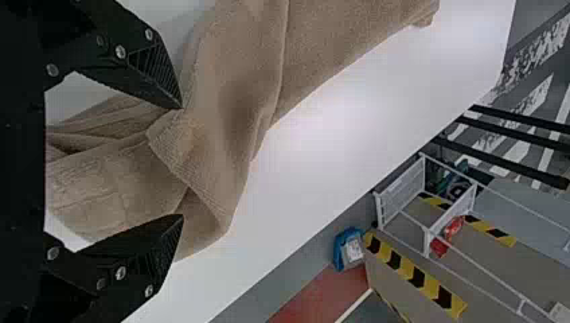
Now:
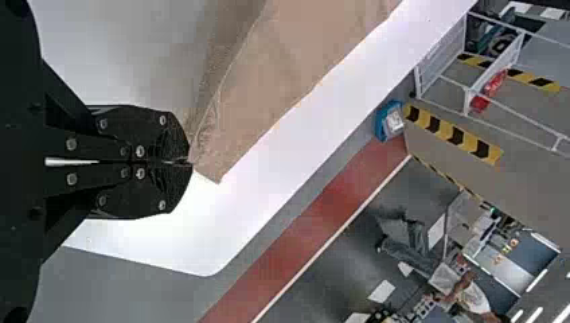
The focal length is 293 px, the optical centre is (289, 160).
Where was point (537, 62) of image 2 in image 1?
[491, 212]
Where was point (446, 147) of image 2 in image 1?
[407, 288]
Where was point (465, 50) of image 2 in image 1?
[425, 189]
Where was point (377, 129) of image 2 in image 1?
[334, 256]
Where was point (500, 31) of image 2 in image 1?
[456, 178]
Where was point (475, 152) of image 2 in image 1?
[437, 300]
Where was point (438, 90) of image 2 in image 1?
[399, 226]
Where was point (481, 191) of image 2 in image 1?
out of view
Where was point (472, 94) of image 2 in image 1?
[431, 236]
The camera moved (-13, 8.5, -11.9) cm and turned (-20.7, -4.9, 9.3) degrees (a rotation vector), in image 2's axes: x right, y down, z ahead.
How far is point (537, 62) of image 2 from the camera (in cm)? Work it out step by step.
Match in image 1: (491, 212)
Lens distortion: small
With the camera's turn undone = (491, 212) rotated by (20.7, 4.9, -9.3) degrees = (533, 66)
Shift in x = 533 - 537 = -4 px, too small to triangulate
Depth by eye: about 216.2 cm
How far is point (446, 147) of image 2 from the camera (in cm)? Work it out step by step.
Match in image 1: (407, 288)
Lens distortion: small
With the camera's turn undone = (407, 288) rotated by (20.7, 4.9, -9.3) degrees = (438, 156)
Shift in y = 156 - 147 = 9 px, too small to triangulate
Depth by eye: about 228.5 cm
